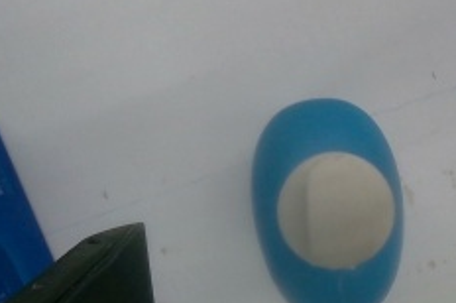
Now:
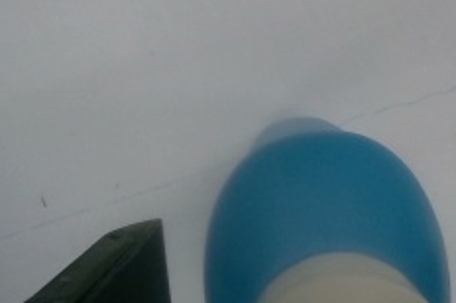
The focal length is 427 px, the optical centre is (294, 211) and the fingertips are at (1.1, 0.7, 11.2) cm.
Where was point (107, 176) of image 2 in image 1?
[155, 172]
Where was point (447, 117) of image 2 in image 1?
[423, 117]
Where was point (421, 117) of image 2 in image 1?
[403, 117]
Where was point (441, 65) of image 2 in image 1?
[417, 78]
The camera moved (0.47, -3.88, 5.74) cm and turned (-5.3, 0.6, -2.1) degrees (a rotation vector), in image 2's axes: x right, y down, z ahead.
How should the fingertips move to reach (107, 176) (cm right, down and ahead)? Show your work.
Match in image 1: (155, 172)
Lens distortion: small
Without the rotation = (155, 172) rotated by (5.3, -0.6, 2.1) degrees = (150, 126)
Parallax in y = 126 - 176 = -50 px
Pixels from centre = 126 - 211 = -85 px
Depth = (focal length · move down - pixels from centre · move ahead) / parallax = (427 · (-3.88) - (-85) · 5.74) / (-50) = (-1656.76 - (-487.9)) / (-50) = -1168.86 / (-50) = 23.4 cm
Right of the camera ≈ -10.4 cm
Down from the camera ≈ -2.0 cm
Offset = (right, down, depth) - fingertips = (-10.4, -2.0, 23.4) - (1.1, 0.7, 11.2) = (-11.5, -2.7, 12.2) cm
Between the fingers? no
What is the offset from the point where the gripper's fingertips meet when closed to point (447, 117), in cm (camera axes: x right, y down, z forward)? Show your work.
Match in image 1: (423, 117)
Lens distortion: small
Without the rotation = (423, 117) rotated by (5.3, -0.6, 2.1) degrees = (425, 80)
Parallax in y = 80 - 117 = -37 px
Pixels from centre = 80 - 211 = -131 px
Depth = (focal length · move down - pixels from centre · move ahead) / parallax = (427 · (-3.88) - (-131) · 5.74) / (-37) = (-1656.76 - (-751.94)) / (-37) = -904.82 / (-37) = 24.5 cm
Right of the camera = (x - centre x) · depth / focal length = (447 - 294) · 24.5 / 427 = 8.8 cm
Down from the camera = (y - centre y) · depth / focal length = (117 - 211) · 24.5 / 427 = -5.4 cm
Offset = (right, down, depth) - fingertips = (8.8, -5.4, 24.5) - (1.1, 0.7, 11.2) = (7.7, -6.1, 13.3) cm
Between the fingers? no
